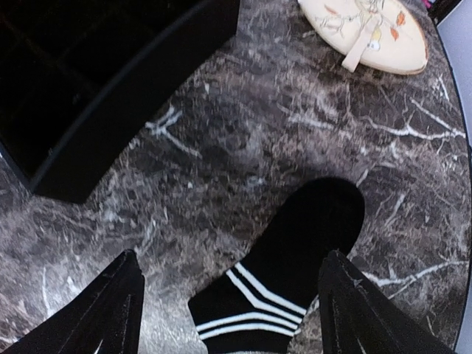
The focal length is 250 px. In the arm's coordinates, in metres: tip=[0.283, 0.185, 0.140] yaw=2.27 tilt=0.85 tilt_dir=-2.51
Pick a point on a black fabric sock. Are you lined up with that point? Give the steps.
Black fabric sock: pixel (251, 310)
Going straight down, the gripper lands at: (219, 250)
Offset right in the image ≈ 0.027 m
Offset up in the image ≈ -0.052 m
Image right, in the arm's axes = (cos(yaw), sin(yaw)) = (cos(2.27), sin(2.27)) = (-0.644, 0.765)
Image up, in the arm's axes = (-sin(yaw), cos(yaw)) = (-0.765, -0.644)
Move = offset right · image right + offset up · image up = 0.027 · (-0.644, 0.765) + (-0.052) · (-0.765, -0.644) = (0.022, 0.054) m
Target = tip + move = (0.283, 0.185) + (0.022, 0.054) = (0.305, 0.239) m
Distance to move = √(0.022² + 0.054²) = 0.058 m
Lined up (within 0.02 m)? 0.058 ≥ 0.02, so no
